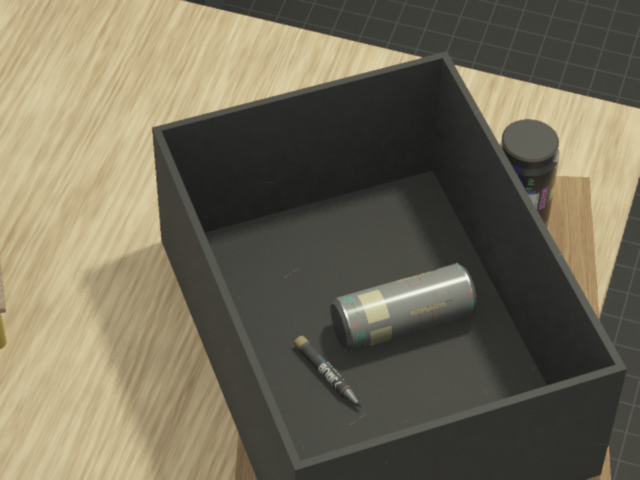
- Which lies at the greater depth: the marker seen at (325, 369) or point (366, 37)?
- point (366, 37)
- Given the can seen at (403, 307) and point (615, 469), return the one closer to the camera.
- the can seen at (403, 307)
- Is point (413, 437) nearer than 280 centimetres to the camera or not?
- yes
